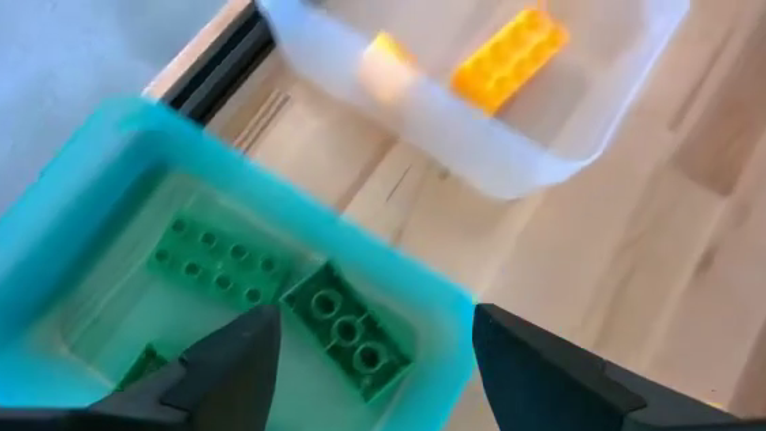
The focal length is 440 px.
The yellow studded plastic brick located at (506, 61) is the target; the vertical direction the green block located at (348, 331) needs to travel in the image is up.
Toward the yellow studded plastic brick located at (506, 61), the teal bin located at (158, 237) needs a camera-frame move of 19.2 cm right, 9.9 cm up and 1.0 cm forward.
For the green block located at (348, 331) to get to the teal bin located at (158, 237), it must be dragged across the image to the left.
